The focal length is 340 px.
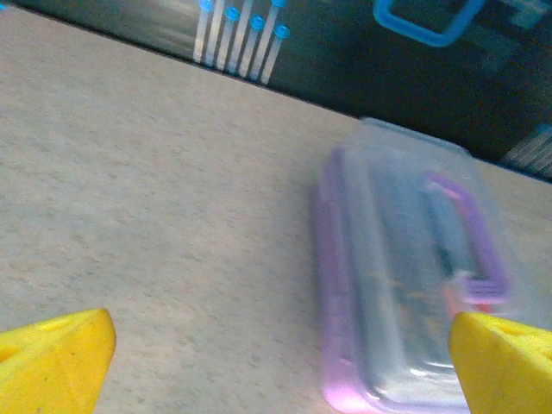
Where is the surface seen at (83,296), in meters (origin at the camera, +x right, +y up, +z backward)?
(-0.159, -0.074, -0.275)

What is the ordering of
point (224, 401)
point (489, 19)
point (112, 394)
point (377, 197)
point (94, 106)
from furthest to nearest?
point (489, 19) → point (94, 106) → point (377, 197) → point (224, 401) → point (112, 394)

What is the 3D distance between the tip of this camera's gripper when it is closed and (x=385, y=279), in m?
0.18

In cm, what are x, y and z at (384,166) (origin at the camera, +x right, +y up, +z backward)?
(10.5, 3.9, -32.6)

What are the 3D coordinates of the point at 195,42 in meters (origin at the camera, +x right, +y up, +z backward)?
(-0.121, 0.246, -0.502)

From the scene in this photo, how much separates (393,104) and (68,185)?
50.0 centimetres

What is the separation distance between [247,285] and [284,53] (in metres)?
0.36

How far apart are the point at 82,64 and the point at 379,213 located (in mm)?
421

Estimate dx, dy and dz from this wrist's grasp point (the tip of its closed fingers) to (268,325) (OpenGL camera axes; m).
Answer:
(-0.008, -0.076, -0.219)

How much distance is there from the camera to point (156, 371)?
261 mm

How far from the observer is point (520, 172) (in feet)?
2.25

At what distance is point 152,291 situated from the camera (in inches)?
11.63

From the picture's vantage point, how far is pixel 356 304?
0.840ft

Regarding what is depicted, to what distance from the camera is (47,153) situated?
34.3cm

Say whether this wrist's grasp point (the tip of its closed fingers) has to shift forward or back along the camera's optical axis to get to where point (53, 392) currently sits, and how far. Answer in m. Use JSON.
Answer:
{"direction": "back", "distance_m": 0.022}

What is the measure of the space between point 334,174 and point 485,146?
45.1 cm

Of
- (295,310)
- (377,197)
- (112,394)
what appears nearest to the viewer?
(112,394)

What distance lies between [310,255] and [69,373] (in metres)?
0.31

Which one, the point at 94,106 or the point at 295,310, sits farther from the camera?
the point at 94,106

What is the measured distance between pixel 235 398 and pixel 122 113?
341 millimetres

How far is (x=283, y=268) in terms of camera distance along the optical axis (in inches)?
13.88

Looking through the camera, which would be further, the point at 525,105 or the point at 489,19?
the point at 525,105

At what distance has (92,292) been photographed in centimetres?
27.9

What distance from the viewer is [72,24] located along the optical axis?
1.601 ft

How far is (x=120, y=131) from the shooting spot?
391 millimetres

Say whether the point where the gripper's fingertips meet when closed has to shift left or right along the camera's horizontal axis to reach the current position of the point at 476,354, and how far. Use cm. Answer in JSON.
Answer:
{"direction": "right", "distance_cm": 4.8}

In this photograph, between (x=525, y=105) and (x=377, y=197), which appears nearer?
(x=377, y=197)
